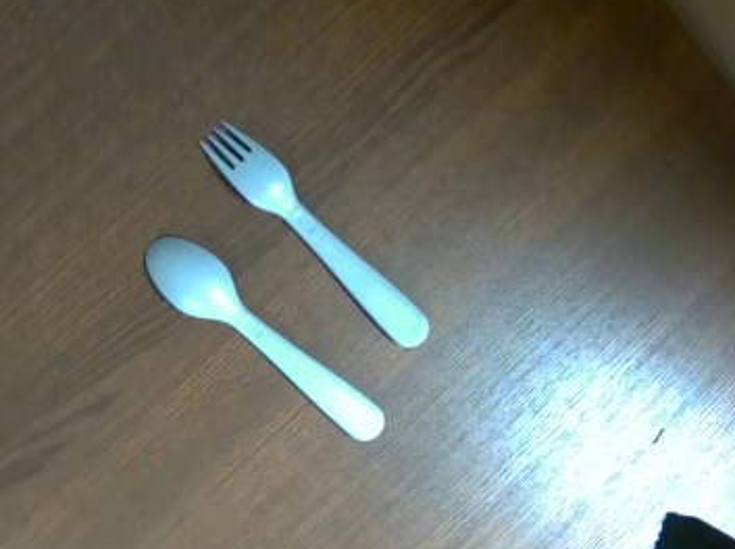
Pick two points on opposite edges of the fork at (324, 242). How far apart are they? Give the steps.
Real size ≈ 15.8 cm
Opposite edges: (213, 132), (421, 339)
Size in pixels = sqrt((421 - 213)^2 + (339 - 132)^2) = 293 px
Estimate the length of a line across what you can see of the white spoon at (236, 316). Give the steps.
Real size ≈ 16.1 cm
Opposite edges: (151, 245), (378, 434)
Size in pixels = sqrt((378 - 151)^2 + (434 - 245)^2) = 295 px
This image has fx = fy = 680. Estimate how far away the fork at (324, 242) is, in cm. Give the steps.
Depth = focal length * real size / size in pixels = 680 * 15.8 / 293 = 36.7 cm
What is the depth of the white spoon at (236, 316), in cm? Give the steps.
Depth = focal length * real size / size in pixels = 680 * 16.1 / 295 = 37.1 cm
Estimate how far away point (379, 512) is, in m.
0.39
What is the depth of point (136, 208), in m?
0.35
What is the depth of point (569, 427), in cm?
39.6
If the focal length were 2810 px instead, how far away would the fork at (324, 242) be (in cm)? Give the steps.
Depth = focal length * real size / size in pixels = 2810 * 15.8 / 293 = 151.5 cm
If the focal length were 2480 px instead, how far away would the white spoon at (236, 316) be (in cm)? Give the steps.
Depth = focal length * real size / size in pixels = 2480 * 16.1 / 295 = 135.3 cm
